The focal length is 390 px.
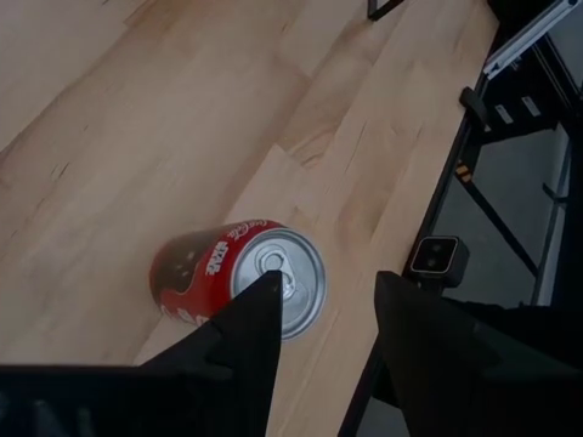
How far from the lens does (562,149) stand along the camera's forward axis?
2.605 meters

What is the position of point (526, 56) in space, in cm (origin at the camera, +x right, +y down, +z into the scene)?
(37.0, -25.5, 61.1)

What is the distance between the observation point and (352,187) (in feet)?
1.281

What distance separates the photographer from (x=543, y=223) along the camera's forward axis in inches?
91.91

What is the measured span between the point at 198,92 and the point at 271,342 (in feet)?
0.877

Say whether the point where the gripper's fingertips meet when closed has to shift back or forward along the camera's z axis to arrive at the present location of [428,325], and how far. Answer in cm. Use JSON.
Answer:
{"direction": "back", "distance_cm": 3.6}

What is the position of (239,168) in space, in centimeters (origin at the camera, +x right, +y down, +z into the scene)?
(-4.2, -4.1, 32.3)

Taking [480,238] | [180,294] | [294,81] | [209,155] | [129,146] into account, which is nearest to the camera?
[180,294]

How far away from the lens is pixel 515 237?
213.7 centimetres

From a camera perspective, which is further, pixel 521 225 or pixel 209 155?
pixel 521 225

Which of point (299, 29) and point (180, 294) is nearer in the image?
point (180, 294)

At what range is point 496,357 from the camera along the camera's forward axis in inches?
2.37

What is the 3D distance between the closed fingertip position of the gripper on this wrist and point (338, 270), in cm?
26.4

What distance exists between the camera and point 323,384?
34.7cm

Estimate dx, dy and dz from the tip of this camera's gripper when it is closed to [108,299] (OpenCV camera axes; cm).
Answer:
(-13.2, 3.3, 14.9)

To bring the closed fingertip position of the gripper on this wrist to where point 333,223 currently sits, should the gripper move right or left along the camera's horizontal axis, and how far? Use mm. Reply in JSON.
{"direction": "right", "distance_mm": 28}

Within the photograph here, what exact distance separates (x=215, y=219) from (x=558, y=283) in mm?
2526

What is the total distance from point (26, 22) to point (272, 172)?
19.6 cm

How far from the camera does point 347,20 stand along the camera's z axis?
1.350 feet

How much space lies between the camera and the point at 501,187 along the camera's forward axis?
211.9 cm

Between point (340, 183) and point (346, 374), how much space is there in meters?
0.180

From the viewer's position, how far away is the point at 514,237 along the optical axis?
84.12 inches

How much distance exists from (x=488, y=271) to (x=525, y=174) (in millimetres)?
731

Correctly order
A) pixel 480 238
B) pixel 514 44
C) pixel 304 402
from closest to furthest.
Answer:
1. pixel 304 402
2. pixel 514 44
3. pixel 480 238

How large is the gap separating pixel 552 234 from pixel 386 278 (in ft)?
9.078

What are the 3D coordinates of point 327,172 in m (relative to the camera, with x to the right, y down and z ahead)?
(0.034, -0.043, 0.374)

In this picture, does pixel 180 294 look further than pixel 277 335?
Yes
